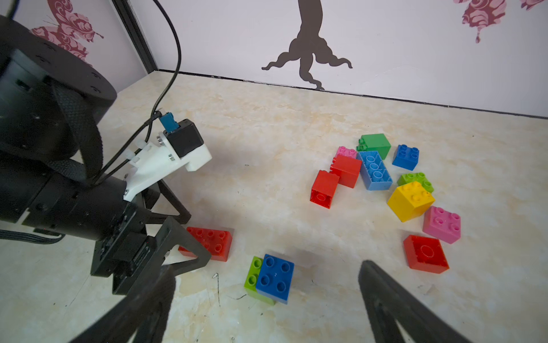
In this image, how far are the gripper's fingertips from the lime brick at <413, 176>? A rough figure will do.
The lime brick at <413, 176> is 30 cm away.

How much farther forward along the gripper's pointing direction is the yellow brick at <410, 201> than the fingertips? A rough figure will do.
Still 14 cm.

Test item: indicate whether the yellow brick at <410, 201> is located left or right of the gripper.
Looks like right.

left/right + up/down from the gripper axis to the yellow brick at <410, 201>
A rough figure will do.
It's 19 cm right and 6 cm down in the gripper's frame.

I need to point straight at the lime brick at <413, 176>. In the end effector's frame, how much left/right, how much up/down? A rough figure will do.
To center the lime brick at <413, 176> on the tool axis, the gripper moves 22 cm right and 6 cm down.

